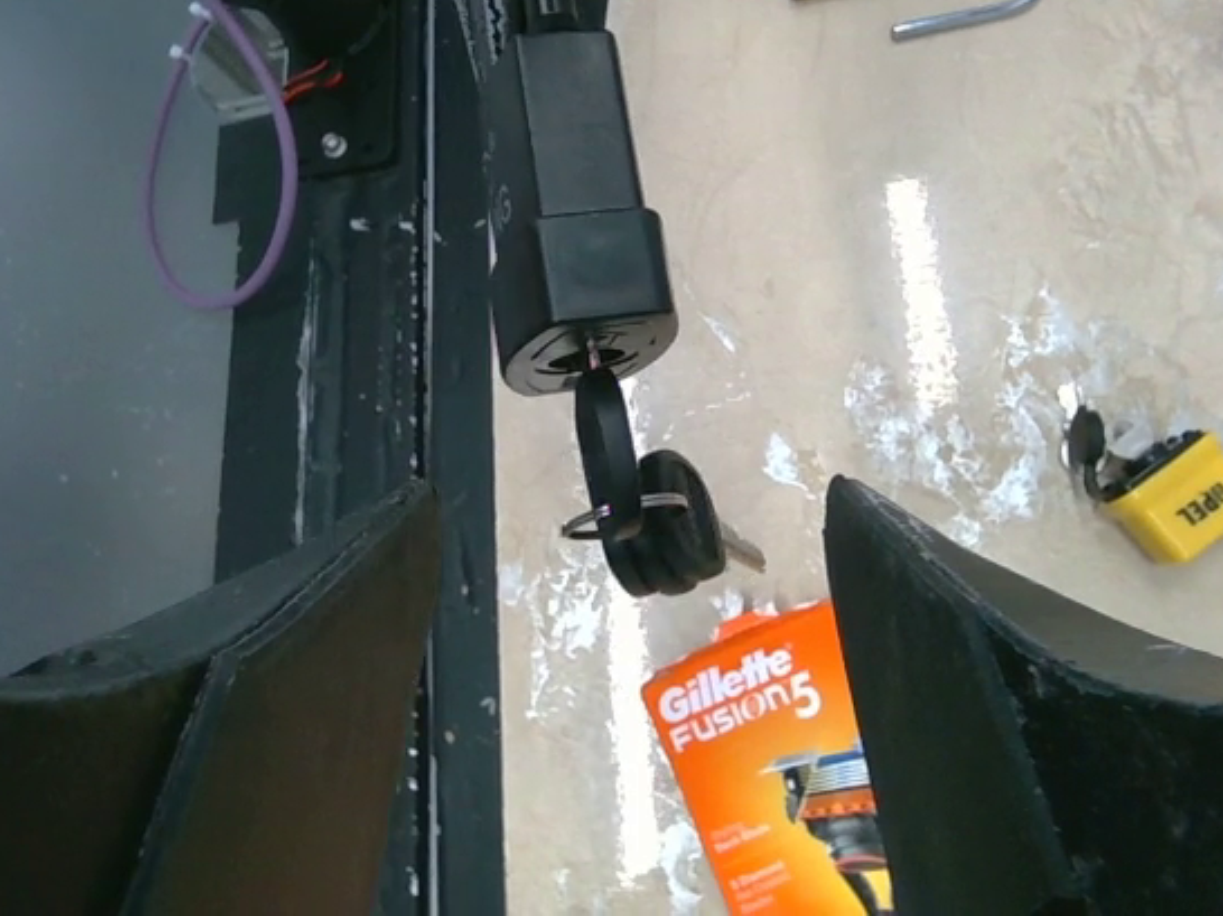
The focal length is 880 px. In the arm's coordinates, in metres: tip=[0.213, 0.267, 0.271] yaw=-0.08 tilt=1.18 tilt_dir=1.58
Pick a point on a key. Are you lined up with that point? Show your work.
Key: at (682, 547)
Going straight down, the gripper lands at: (629, 497)
Error right in the image ≈ 0.009 m
Error up in the image ≈ -0.008 m
Image right, in the arm's axes = (cos(yaw), sin(yaw)) = (cos(-0.08), sin(-0.08)) = (0.997, -0.080)
Image up, in the arm's axes = (-sin(yaw), cos(yaw)) = (0.080, 0.997)
Move = error right × image right + error up × image up = 0.009 × (0.997, -0.080) + (-0.008) × (0.080, 0.997) = (0.008, -0.009) m
Target = tip + move = (0.213, 0.267) + (0.008, -0.009) = (0.221, 0.258) m
Distance to move = √(0.008² + (-0.009)²) = 0.012 m
Lined up (within 0.02 m)? 0.012 < 0.02, so yes
